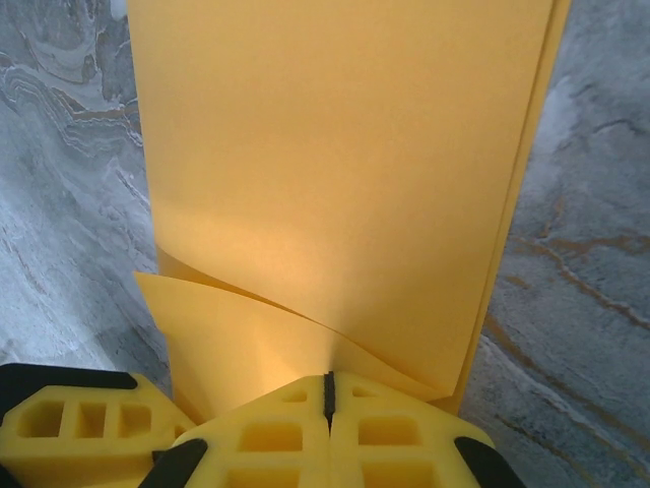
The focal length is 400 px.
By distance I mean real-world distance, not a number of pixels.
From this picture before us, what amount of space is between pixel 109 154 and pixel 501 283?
4.83 inches

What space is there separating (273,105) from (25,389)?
0.11 m

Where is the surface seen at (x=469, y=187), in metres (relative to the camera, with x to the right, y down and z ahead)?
(0.023, -0.009, 0.065)

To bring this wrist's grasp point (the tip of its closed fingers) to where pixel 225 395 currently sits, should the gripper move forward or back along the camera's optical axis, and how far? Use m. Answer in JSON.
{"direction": "forward", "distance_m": 0.031}

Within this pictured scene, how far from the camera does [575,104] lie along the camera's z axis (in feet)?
0.18

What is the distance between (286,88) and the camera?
0.08m

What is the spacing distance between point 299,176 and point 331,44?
2.6cm

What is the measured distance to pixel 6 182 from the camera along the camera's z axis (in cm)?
18.9

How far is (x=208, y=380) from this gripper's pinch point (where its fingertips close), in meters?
0.05

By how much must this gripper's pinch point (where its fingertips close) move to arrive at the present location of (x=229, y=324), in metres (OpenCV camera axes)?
(-0.029, -0.013, 0.019)

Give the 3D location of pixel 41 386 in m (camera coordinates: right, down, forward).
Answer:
(-0.084, 0.042, 0.115)

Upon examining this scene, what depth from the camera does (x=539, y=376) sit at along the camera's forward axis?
2.62 inches

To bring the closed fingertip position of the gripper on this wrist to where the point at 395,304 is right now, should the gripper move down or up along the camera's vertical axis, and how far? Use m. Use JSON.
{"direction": "up", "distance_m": 0.024}

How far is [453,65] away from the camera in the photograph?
61 millimetres

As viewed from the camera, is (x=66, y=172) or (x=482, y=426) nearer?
(x=482, y=426)

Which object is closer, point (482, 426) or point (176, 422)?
point (482, 426)

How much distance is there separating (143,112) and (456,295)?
9.6 cm

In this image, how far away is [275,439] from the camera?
7.2 cm

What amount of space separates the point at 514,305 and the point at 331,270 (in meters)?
0.04

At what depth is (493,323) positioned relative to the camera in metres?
0.07

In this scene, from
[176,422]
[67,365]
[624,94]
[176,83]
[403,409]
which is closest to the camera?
[624,94]

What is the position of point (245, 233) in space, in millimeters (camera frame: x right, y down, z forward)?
(-20, -3, 98)

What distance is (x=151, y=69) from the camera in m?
0.10

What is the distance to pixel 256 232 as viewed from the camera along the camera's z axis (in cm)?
9.6

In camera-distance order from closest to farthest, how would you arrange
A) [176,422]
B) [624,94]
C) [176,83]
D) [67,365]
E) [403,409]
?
[624,94] < [403,409] < [176,83] < [176,422] < [67,365]

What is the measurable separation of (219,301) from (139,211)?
4.2cm

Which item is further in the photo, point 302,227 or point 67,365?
point 67,365
